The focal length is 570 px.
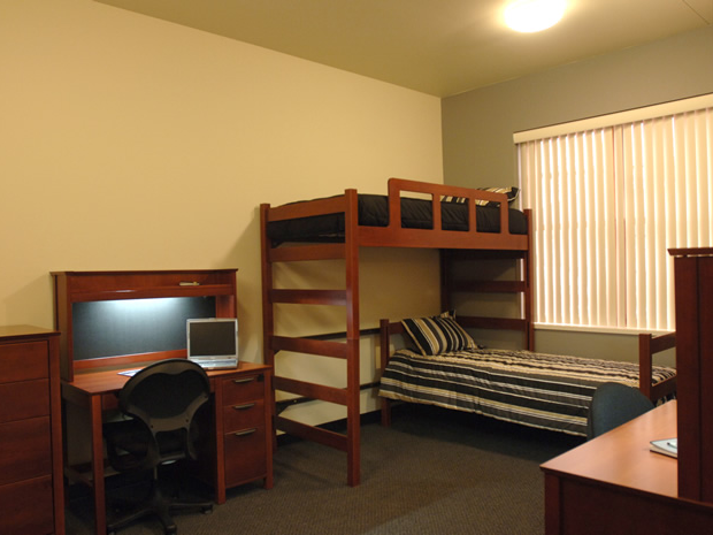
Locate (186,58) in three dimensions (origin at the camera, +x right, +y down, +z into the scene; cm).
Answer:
(-105, -129, 347)

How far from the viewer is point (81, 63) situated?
305cm

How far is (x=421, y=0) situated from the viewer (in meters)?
3.24

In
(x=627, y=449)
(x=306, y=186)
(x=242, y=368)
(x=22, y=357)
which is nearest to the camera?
(x=627, y=449)

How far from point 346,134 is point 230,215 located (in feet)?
4.05

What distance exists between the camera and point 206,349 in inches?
125

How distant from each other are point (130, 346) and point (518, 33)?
10.3 feet

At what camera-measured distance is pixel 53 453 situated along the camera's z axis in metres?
2.40

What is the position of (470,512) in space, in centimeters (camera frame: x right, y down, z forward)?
(56, 119, 277)

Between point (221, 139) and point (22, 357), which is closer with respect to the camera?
point (22, 357)

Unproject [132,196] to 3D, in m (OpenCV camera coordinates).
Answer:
(-1.29, -0.41, 3.23)

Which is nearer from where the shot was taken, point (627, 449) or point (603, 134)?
point (627, 449)

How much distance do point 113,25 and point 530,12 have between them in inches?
94.6

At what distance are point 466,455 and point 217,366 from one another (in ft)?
5.53

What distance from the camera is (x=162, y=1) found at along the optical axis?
314cm

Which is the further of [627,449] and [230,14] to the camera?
[230,14]

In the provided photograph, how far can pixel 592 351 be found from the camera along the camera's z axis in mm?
4256

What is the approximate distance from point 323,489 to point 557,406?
144 cm

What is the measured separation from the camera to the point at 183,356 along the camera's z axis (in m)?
3.39

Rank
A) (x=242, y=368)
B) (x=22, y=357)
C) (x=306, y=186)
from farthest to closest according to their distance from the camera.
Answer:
(x=306, y=186) → (x=242, y=368) → (x=22, y=357)

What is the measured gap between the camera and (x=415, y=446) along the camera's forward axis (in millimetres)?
3817

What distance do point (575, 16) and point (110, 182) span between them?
2.94 metres

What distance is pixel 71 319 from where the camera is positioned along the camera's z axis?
2.83 metres
